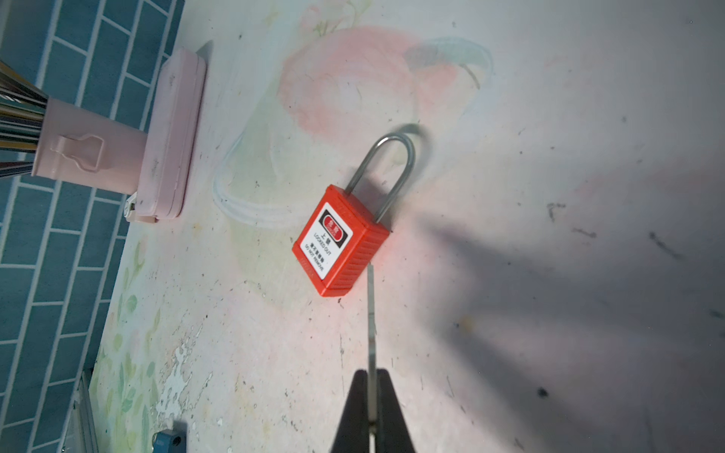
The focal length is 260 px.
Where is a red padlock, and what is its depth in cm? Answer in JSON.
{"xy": [338, 242], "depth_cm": 13.3}
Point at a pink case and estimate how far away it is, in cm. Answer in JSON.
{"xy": [172, 129], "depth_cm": 30.5}
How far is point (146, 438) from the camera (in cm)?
29.3
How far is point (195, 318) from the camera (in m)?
0.259
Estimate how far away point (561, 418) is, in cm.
8.9
